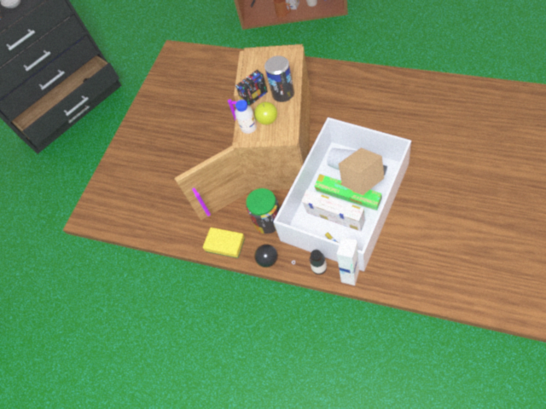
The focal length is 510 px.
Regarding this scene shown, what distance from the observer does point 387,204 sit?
1.426 m

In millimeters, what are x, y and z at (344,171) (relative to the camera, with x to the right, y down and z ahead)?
(195, -90, 1397)

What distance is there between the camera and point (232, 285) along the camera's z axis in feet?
7.482

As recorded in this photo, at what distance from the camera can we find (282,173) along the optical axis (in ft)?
4.939

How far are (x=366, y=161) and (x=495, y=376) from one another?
3.640 feet

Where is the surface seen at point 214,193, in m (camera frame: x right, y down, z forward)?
(-0.171, -0.031, 1.514)

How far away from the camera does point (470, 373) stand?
75.89 inches

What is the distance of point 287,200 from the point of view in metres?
1.428

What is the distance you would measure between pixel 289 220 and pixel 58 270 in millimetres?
1459

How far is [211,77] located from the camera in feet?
6.143

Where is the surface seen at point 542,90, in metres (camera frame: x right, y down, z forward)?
(0.866, -0.367, 1.603)

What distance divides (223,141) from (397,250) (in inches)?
26.85

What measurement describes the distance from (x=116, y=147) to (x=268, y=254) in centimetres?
71.7

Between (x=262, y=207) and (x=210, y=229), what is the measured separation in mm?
199

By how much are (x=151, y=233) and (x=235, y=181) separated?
309 millimetres

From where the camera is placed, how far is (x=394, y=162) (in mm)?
1562

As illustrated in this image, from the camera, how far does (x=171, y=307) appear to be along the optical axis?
2.281 meters

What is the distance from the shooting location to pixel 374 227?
4.405 ft
